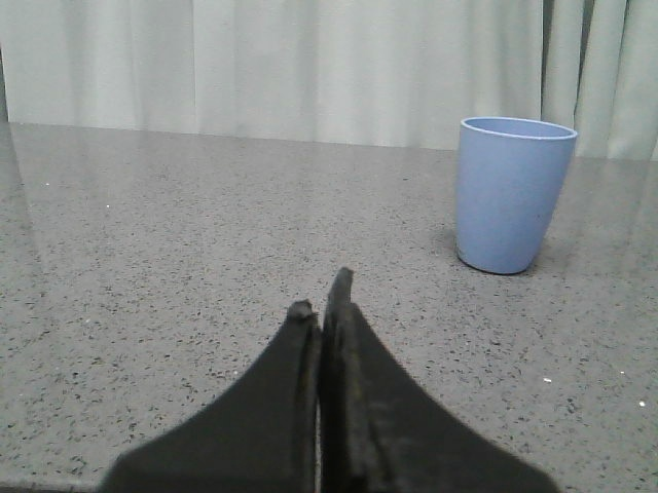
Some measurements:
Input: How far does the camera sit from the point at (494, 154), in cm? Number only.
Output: 33.5
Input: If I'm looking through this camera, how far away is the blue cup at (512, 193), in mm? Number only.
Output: 340
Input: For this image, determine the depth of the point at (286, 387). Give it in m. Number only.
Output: 0.076
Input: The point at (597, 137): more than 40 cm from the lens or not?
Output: yes
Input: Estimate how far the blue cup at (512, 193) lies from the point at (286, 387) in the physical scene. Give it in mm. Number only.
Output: 298
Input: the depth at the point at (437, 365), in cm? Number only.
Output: 26.8
